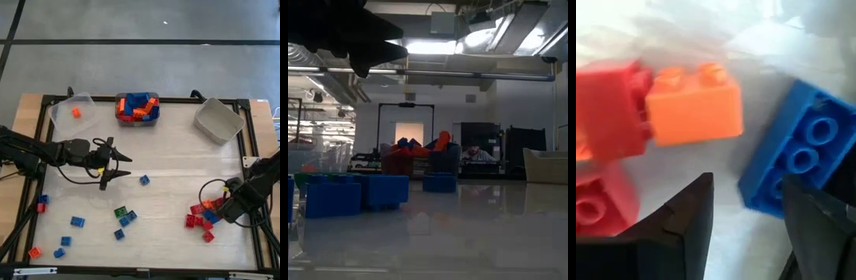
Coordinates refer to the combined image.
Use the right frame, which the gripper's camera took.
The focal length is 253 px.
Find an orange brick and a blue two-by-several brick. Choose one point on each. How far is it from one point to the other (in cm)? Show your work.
Orange brick: pixel (695, 105), depth ≈ 8.9 cm
Blue two-by-several brick: pixel (804, 151), depth ≈ 11.9 cm
Offset in the image plane ≈ 5.1 cm
Depth offset = 11.9 - 8.9 = 3.0 cm
Total distance = √(offset in the image plane² + depth offset²) = √(5.1² + 3.0²) = 5.9 cm
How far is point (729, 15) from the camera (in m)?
0.106
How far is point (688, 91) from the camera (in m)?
0.087
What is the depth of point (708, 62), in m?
0.113
